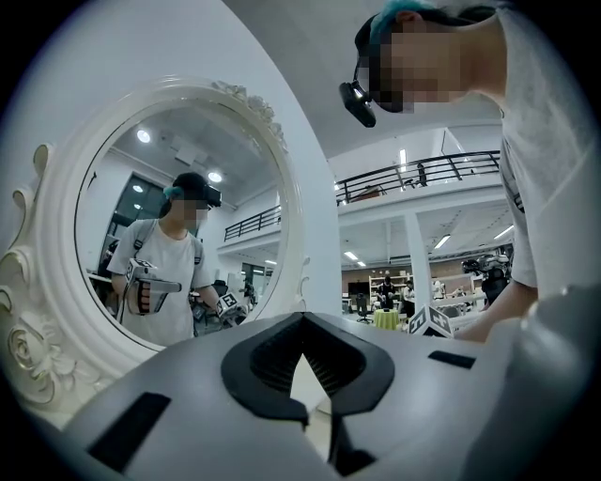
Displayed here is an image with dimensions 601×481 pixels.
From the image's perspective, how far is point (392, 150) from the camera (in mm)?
3506

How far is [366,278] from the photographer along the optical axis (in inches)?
246.16

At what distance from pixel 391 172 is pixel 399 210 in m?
1.402

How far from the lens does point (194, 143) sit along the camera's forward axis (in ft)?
10.843

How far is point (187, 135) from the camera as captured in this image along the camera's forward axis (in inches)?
120.82

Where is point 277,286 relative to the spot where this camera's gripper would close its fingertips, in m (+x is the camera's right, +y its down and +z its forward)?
(-0.067, 0.064, 0.244)

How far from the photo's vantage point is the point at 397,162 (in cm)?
383.2

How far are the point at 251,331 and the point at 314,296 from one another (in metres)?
0.435

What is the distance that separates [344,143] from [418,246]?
11.041 feet

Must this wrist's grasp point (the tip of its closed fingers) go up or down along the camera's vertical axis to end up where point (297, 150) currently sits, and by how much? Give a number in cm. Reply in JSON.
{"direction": "up", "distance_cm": 43.3}

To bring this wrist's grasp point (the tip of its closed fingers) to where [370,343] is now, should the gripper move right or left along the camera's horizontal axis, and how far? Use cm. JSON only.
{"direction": "right", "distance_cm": 2.7}

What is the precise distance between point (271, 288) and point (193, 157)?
552.8cm

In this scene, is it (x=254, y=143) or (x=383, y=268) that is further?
(x=383, y=268)

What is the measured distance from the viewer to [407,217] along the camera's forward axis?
232.8 centimetres

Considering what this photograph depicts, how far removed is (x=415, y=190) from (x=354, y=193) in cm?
143.5

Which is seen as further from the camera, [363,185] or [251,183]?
[251,183]

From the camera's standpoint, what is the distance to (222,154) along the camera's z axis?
3724 mm

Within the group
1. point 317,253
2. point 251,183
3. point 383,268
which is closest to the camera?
point 317,253

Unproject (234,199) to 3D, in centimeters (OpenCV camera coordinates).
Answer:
(-263.9, -165.5, 524.9)

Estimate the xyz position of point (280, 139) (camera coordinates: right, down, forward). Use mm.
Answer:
(-65, -328, 398)

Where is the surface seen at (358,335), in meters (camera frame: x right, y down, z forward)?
(0.031, 0.052, 0.065)

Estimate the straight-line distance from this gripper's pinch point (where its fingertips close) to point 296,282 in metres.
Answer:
0.278

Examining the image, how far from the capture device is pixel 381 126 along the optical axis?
2927mm

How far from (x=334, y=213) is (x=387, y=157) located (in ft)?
14.650

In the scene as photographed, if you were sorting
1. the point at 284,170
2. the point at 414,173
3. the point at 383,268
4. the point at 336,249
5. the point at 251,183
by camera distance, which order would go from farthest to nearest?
the point at 383,268 → the point at 251,183 → the point at 414,173 → the point at 336,249 → the point at 284,170

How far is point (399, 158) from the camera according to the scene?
3.677m

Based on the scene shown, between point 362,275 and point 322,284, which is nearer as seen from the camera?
point 322,284
